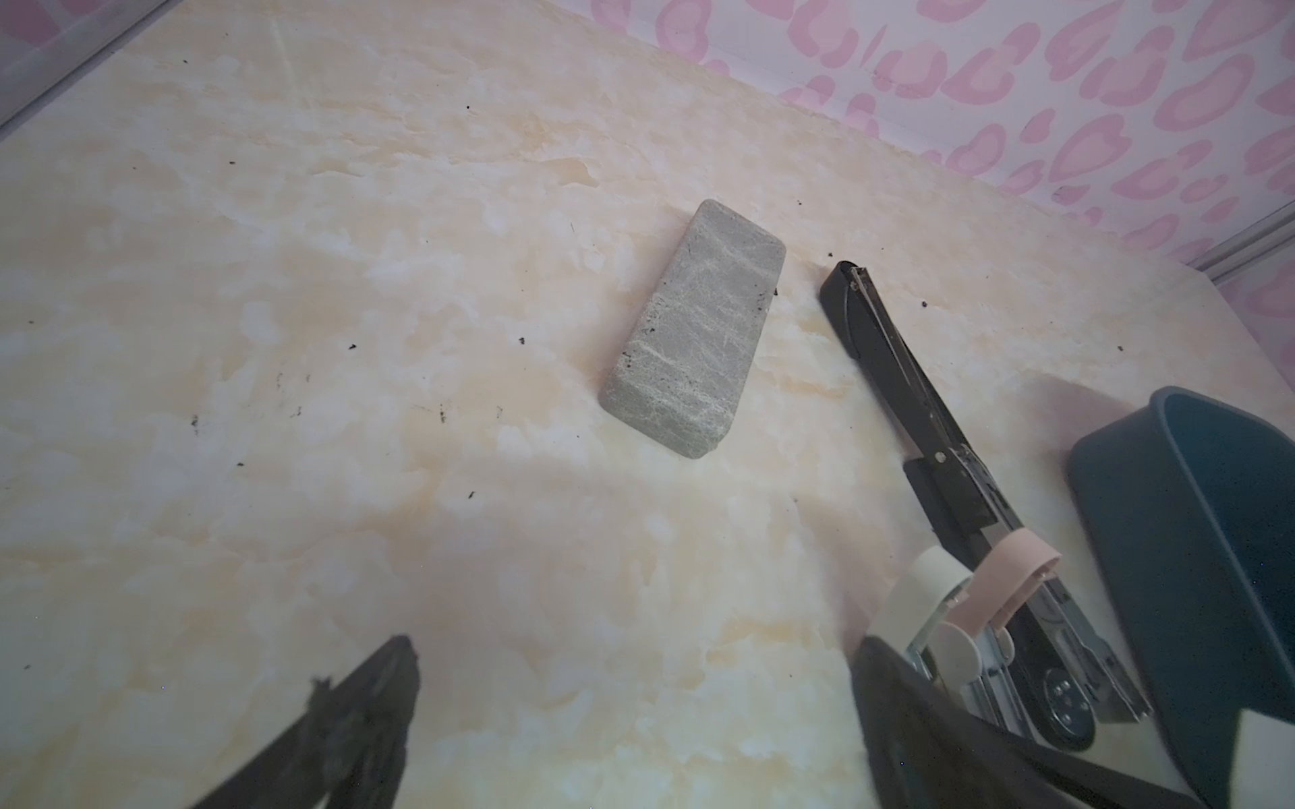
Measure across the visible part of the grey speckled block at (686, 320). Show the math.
Real size: about 6.4 cm
Edge pixels: (648, 301), (753, 356)
Size in pixels = sqrt((753 - 648)^2 + (356 - 301)^2) = 119 px
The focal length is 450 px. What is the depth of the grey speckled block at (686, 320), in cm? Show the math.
Depth = focal length * real size / size in pixels = 450 * 6.4 / 119 = 24.2 cm
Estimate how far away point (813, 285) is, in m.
0.351
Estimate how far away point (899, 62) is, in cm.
48.0
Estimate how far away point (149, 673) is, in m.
0.150
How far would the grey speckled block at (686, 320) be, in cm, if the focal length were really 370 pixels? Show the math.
Depth = focal length * real size / size in pixels = 370 * 6.4 / 119 = 19.9 cm
